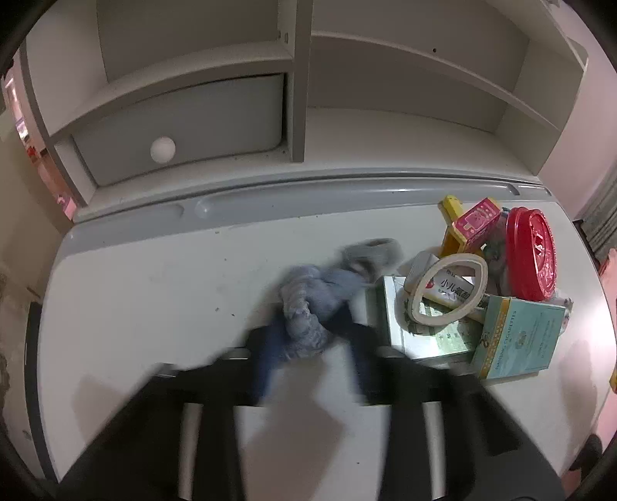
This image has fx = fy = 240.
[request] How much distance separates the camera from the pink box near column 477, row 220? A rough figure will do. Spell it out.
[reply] thirteen centimetres
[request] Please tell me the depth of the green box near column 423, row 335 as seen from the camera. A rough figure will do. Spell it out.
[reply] twelve centimetres
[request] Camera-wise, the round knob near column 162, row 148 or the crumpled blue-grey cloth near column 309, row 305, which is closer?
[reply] the crumpled blue-grey cloth
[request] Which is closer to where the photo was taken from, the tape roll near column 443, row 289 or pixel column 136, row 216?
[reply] the tape roll near column 443, row 289
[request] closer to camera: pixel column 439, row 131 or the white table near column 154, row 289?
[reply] the white table near column 154, row 289
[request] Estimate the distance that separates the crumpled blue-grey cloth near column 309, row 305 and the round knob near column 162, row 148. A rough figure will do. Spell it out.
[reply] eighteen centimetres
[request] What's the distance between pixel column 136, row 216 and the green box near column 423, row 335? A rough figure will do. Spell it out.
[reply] twenty-four centimetres
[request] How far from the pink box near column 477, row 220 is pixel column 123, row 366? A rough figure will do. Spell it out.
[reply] twenty-six centimetres
